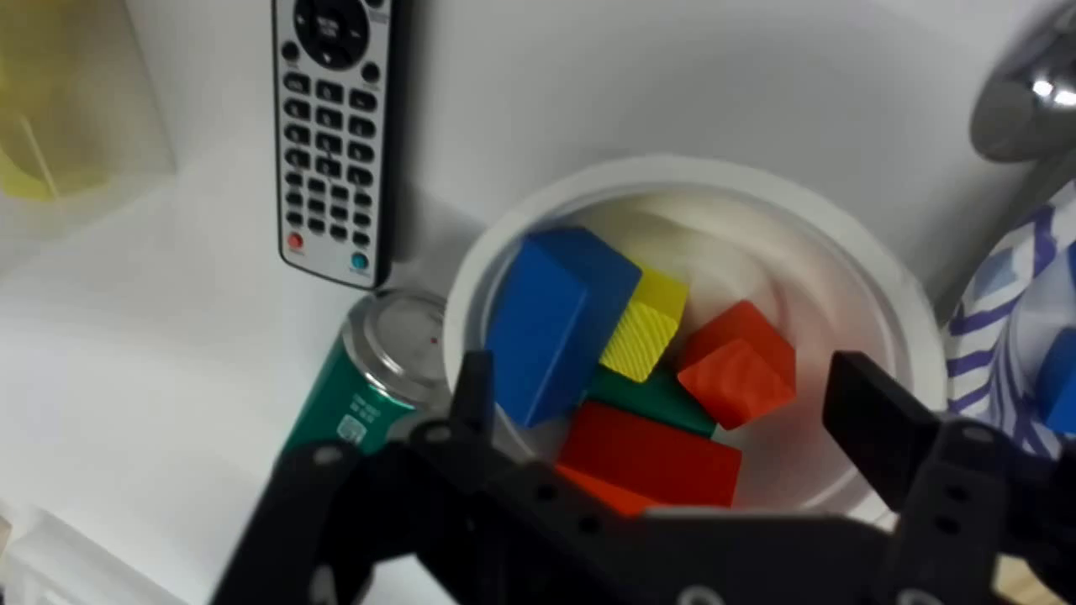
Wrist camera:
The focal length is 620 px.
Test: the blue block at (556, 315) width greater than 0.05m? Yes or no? No.
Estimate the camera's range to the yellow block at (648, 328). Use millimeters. Relative to the camera, the yellow block at (648, 328) sits at a depth of 206mm.
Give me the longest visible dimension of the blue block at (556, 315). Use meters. The true length of the blue block at (556, 315), not its pixel size, is 0.061m.
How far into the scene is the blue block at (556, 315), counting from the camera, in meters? Seen from the camera, the blue block at (556, 315) lies at a depth of 0.177m.
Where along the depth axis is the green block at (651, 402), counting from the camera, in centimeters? Looking through the camera, the green block at (651, 402) is about 21.7cm away.
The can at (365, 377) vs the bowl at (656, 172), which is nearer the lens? Depth-wise, of the can at (365, 377) and the bowl at (656, 172), the nearer is the bowl.
